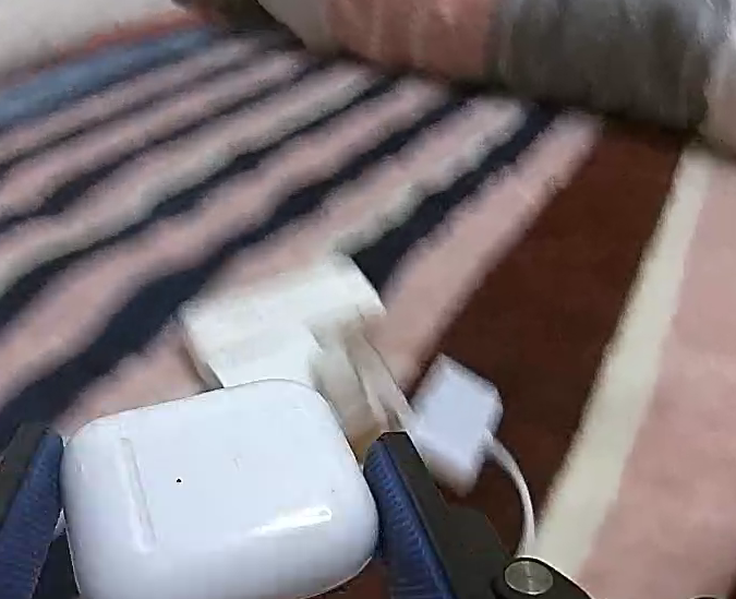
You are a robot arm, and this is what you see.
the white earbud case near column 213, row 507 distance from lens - 10.3 centimetres
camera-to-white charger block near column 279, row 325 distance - 28.0 centimetres
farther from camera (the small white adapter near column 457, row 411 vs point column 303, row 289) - point column 303, row 289
